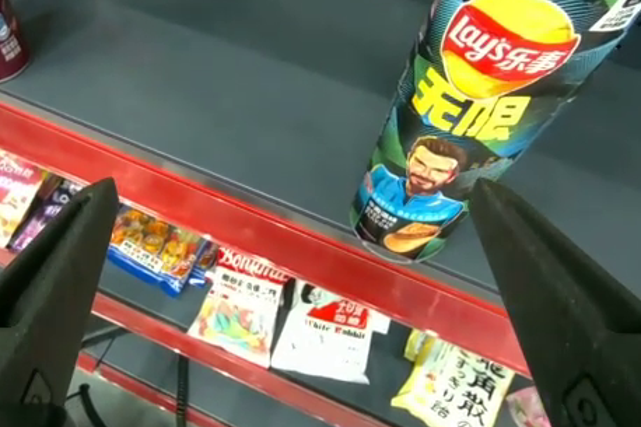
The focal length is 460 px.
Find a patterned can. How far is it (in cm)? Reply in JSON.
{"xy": [529, 21], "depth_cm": 14.9}
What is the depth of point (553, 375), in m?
0.090
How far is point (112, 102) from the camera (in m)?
0.358
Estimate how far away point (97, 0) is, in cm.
43.2
